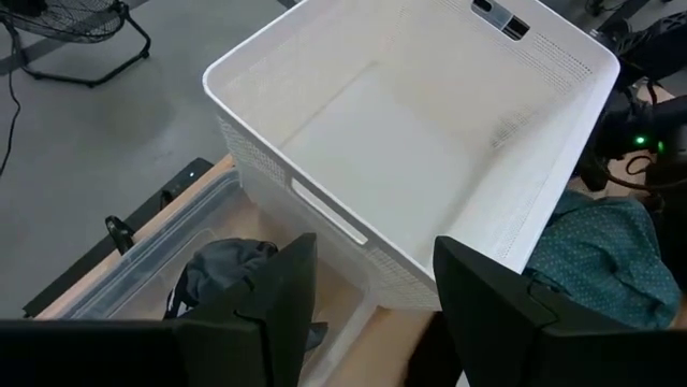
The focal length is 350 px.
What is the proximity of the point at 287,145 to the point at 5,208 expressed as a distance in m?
1.255

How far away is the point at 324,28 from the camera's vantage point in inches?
15.40

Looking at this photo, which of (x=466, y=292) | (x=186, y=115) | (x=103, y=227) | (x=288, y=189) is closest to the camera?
(x=466, y=292)

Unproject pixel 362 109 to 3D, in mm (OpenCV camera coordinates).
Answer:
(26, -142, 564)

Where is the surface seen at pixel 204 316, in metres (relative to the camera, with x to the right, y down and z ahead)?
(-0.025, 0.021, 0.061)

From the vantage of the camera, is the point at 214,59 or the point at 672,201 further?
the point at 214,59

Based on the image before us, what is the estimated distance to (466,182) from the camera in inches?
21.72

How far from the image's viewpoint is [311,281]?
9.4cm

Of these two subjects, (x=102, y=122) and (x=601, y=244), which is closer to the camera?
(x=601, y=244)

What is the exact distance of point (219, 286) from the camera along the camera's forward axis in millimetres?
333

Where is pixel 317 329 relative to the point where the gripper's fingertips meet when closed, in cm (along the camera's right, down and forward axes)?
(-3.8, 10.7, 22.1)

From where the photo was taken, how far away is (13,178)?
1208 mm

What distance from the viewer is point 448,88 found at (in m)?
0.565

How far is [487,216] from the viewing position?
1.349ft

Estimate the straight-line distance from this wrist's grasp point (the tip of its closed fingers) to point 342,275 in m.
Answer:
0.352

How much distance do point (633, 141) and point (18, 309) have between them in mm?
1588

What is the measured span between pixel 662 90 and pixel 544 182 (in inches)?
25.75

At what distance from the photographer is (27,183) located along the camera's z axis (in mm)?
1210

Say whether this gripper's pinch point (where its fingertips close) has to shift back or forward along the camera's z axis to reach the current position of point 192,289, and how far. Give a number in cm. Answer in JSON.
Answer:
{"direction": "forward", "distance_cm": 22.5}

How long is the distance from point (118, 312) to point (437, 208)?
1.413 feet

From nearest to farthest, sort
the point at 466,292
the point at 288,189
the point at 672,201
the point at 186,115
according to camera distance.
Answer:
the point at 466,292 < the point at 288,189 < the point at 672,201 < the point at 186,115

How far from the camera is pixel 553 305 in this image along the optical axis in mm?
64

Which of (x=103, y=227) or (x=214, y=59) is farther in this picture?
(x=214, y=59)

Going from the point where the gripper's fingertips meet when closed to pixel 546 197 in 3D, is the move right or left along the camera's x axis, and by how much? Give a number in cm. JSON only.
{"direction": "right", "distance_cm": 17.1}

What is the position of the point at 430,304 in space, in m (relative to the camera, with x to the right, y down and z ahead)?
(0.073, 0.093, 0.300)

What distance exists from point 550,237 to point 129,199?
4.362 ft

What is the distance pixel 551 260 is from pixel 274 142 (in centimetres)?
38.9
